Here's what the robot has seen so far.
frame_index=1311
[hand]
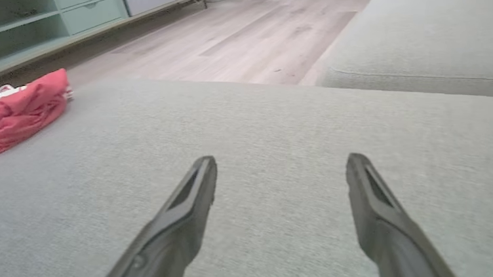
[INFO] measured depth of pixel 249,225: 23.9 cm
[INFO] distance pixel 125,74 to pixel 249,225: 175.3 cm
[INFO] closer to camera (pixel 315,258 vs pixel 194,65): pixel 315,258
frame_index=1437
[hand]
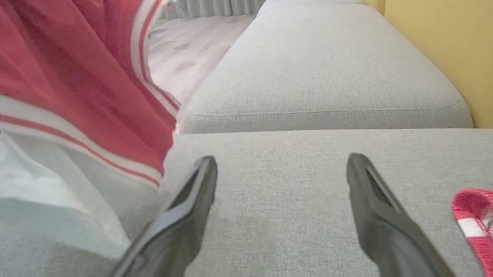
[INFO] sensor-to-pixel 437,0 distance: 75.2 cm
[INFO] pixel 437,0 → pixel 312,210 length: 74.8 cm
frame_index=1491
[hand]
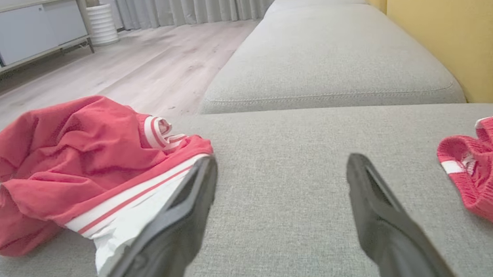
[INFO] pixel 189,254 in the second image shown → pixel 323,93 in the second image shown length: 54.0 cm
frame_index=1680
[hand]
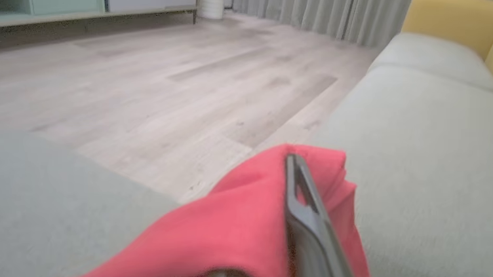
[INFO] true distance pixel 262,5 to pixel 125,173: 322.1 cm
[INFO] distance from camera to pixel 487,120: 84.2 cm
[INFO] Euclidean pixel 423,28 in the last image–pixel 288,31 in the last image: 142.3 cm
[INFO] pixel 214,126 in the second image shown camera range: 61.0 cm
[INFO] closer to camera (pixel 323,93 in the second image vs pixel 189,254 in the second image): pixel 189,254 in the second image
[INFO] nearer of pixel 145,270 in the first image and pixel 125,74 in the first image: pixel 145,270 in the first image
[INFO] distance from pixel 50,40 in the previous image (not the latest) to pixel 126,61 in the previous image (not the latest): 57.4 cm
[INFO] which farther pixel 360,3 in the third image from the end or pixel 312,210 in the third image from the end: pixel 360,3 in the third image from the end
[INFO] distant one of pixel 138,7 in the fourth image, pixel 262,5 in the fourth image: pixel 262,5 in the fourth image
